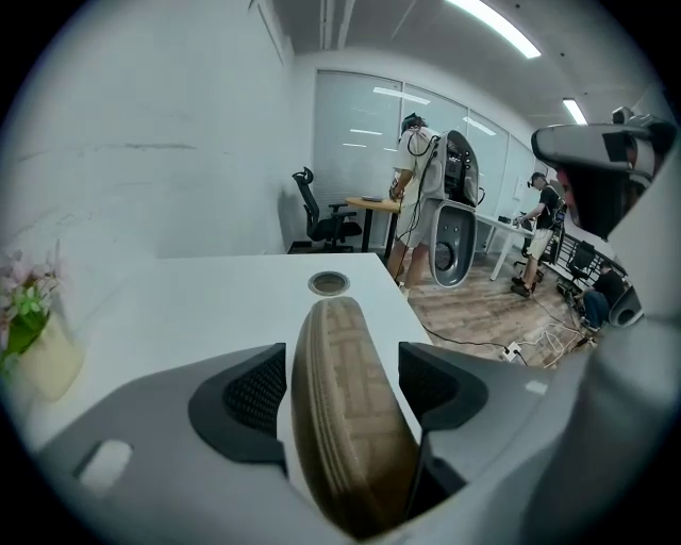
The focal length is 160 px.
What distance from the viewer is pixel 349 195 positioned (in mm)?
1975

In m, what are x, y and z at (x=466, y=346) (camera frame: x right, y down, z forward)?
(1.001, 0.621, 1.035)

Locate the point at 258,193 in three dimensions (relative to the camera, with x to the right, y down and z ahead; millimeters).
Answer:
(-575, -522, 957)

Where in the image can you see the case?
(346, 406)

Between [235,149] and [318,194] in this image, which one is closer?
[235,149]

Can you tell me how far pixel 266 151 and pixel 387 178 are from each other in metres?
1.520

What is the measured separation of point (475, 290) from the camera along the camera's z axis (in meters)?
1.622

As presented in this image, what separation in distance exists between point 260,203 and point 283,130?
3.241ft

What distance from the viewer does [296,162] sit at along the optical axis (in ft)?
5.403

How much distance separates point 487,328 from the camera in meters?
1.161

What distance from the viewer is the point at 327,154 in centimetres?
167.8

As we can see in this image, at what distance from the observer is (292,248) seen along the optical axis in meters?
2.057

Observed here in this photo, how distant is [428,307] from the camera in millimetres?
1400

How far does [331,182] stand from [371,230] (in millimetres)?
852

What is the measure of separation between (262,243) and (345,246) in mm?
1163

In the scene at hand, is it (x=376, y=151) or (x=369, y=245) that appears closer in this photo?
(x=376, y=151)

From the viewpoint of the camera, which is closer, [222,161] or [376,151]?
[222,161]

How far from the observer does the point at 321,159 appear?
1697 mm
